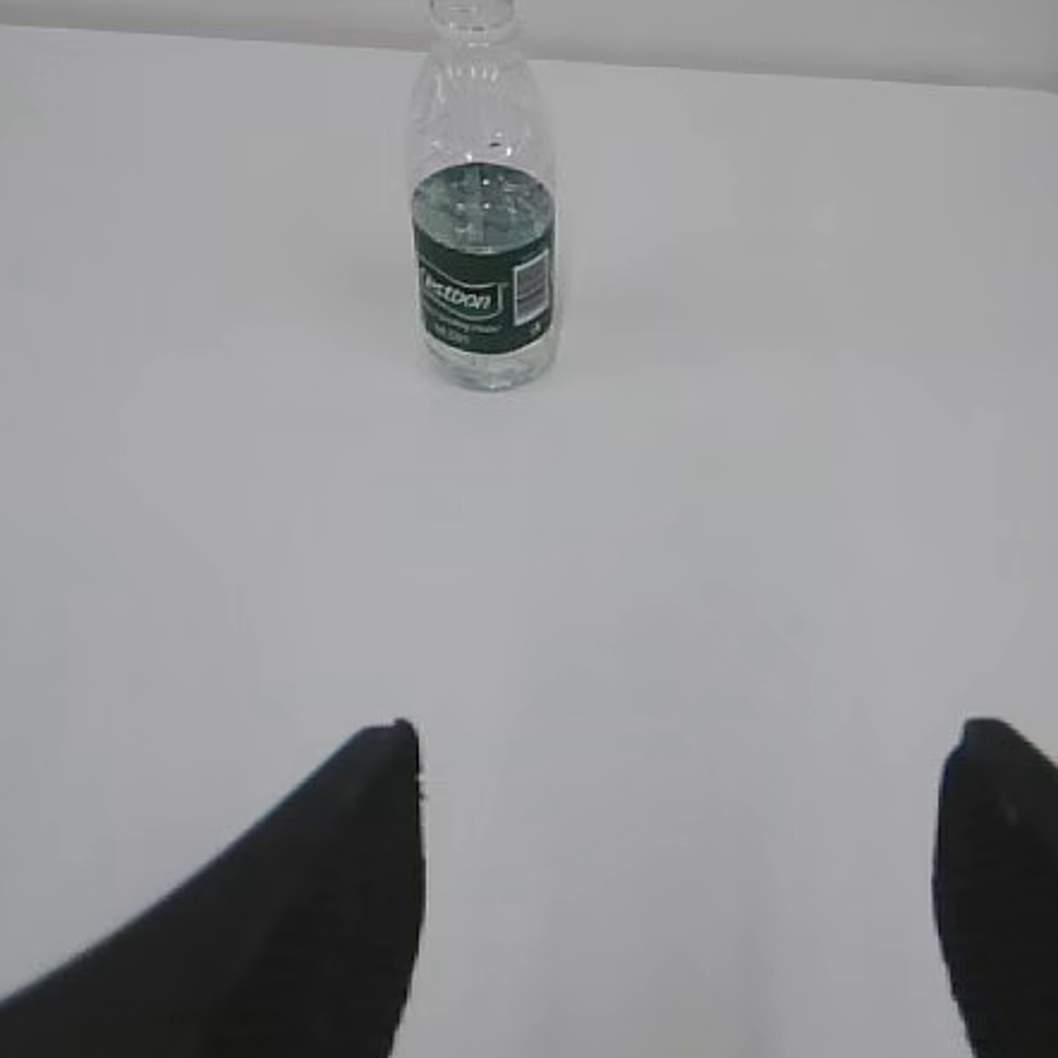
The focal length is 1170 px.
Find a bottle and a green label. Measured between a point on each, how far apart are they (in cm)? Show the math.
Bottle: pixel (479, 140), depth ≈ 43.1 cm
Green label: pixel (484, 305), depth ≈ 46.9 cm
Gap in the image plane ≈ 5.3 cm
Depth gap = 46.9 − 43.1 = 3.8 cm
Total distance = √(gap in the image plane² + depth gap²) = √(5.3² + 3.8²) = 6.5 cm
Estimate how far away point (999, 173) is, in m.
0.663
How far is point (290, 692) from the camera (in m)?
0.412
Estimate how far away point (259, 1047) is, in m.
0.077
